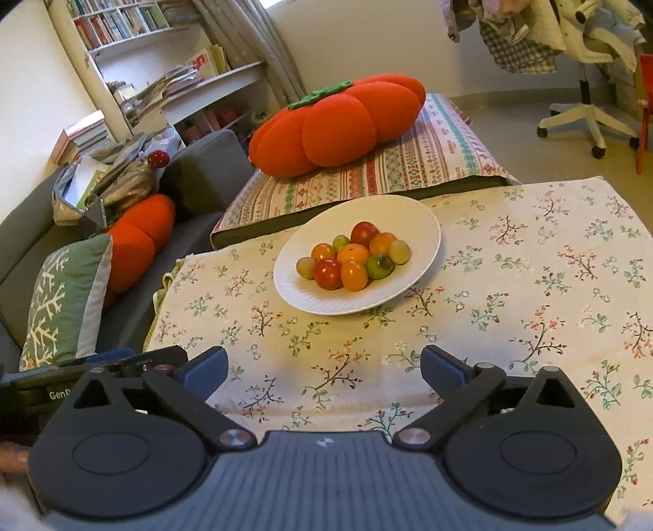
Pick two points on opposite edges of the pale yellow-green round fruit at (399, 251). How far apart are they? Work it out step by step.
Physical size: about 2.8 cm
Edge pixels: (392, 242), (407, 262)
Size in the image = sqrt((407 - 392)^2 + (262 - 242)^2) = 25 px
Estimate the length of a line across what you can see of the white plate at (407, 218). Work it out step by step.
Physical size: about 20.7 cm
Edge pixels: (279, 294), (435, 216)
Size in the image = sqrt((435 - 279)^2 + (294 - 216)^2) = 174 px
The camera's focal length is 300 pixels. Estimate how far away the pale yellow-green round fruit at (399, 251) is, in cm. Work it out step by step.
Depth = focal length * physical size / size in the image = 300 * 2.8 / 25 = 33.6 cm
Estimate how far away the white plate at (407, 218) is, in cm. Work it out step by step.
Depth = focal length * physical size / size in the image = 300 * 20.7 / 174 = 35.7 cm
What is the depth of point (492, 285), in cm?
29.1
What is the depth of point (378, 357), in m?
0.286
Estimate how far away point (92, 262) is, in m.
0.407
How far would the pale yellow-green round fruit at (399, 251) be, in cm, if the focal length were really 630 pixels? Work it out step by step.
Depth = focal length * physical size / size in the image = 630 * 2.8 / 25 = 70.6 cm
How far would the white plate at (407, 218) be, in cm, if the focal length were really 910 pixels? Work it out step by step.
Depth = focal length * physical size / size in the image = 910 * 20.7 / 174 = 108.3 cm
